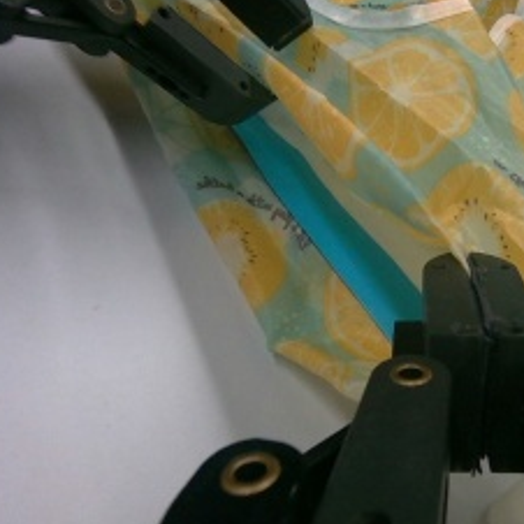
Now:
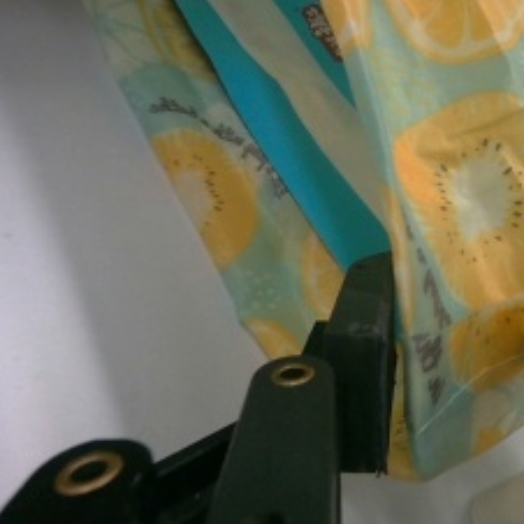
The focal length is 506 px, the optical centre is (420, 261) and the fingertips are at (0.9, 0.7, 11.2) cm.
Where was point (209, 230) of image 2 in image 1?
[245, 279]
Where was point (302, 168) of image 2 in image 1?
[324, 221]
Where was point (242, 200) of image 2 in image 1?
[272, 254]
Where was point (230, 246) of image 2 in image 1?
[262, 292]
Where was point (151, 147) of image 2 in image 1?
[198, 216]
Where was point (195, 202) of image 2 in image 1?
[234, 257]
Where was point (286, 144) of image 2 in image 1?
[309, 204]
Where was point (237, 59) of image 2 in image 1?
[265, 138]
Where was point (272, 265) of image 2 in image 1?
[298, 306]
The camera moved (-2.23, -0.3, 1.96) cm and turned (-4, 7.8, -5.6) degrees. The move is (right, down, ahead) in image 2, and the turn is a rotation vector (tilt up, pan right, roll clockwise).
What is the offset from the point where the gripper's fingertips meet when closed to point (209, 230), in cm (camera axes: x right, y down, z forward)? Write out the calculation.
In image 1: (245, 279)
Lens distortion: small
Without the rotation = (245, 279) rotated by (4, -7.8, 5.6) degrees = (164, 222)
Shift in x = 164 − 209 = -45 px
Pixels from centre = 164 − 420 = -256 px
Depth = (focal length × move right − pixels from centre × move ahead) / shift = (506 × (-2.23) − (-256) × 1.96) / (-45) = (-1128.38 − (-501.76)) / (-45) = -626.62 / (-45) = 13.9 cm
Right of the camera = (x − centre x) × depth / focal length = (209 − 420) × 13.9 / 506 = -5.8 cm
Down from the camera = (y − centre y) × depth / focal length = (230 − 261) × 13.9 / 506 = -0.9 cm
From the fingertips = (right, down, depth) − fingertips = (-5.8, -0.9, 13.9) − (0.9, 0.7, 11.2) = (-6.7, -1.6, 2.7) cm
Between the fingers? no
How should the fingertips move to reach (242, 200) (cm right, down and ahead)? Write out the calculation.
In image 1: (272, 254)
Lens distortion: small
Without the rotation = (272, 254) rotated by (4, -7.8, 5.6) degrees = (196, 199)
Shift in x = 196 − 242 = -46 px
Pixels from centre = 196 − 420 = -224 px
Depth = (focal length × move right − pixels from centre × move ahead) / shift = (506 × (-2.23) − (-224) × 1.96) / (-46) = (-1128.38 − (-439.04)) / (-46) = -689.34 / (-46) = 15.0 cm
Right of the camera = (x − centre x) × depth / focal length = (242 − 420) × 15.0 / 506 = -5.3 cm
Down from the camera = (y − centre y) × depth / focal length = (200 − 261) × 15.0 / 506 = -1.8 cm
From the fingertips = (right, down, depth) − fingertips = (-5.3, -1.8, 15.0) − (0.9, 0.7, 11.2) = (-6.2, -2.5, 3.8) cm
Between the fingers? no
